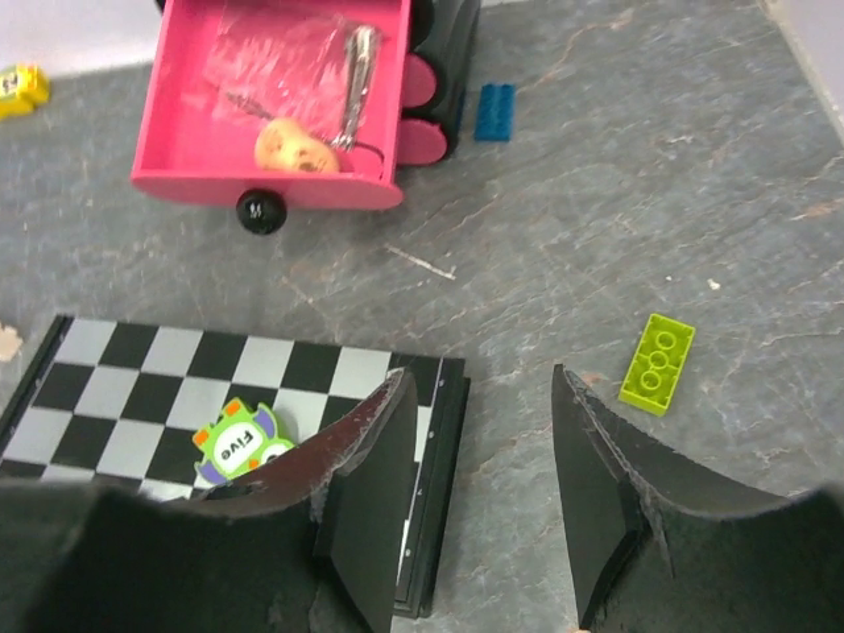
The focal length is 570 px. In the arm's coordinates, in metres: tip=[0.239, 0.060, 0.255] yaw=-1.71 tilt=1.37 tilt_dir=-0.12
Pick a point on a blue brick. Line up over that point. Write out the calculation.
Blue brick: pixel (497, 92)
Spot straight below the gripper: (524, 522)
Offset right in the picture ≈ -0.013 m
Offset up in the picture ≈ 0.381 m
Picture right, in the arm's axes = (cos(yaw), sin(yaw)) = (cos(-1.71), sin(-1.71)) = (-0.139, -0.990)
Picture up, in the arm's axes = (-sin(yaw), cos(yaw)) = (0.990, -0.139)
Move = offset right · picture right + offset up · picture up = -0.013 · (-0.139, -0.990) + 0.381 · (0.990, -0.139) = (0.379, -0.040) m
Goal = tip + move = (0.239, 0.060) + (0.379, -0.040) = (0.618, 0.020) m
Length of the move = √(0.379² + (-0.040)²) = 0.381 m
Lined up already (within 0.02 m)? 0.381 ≥ 0.02, so no
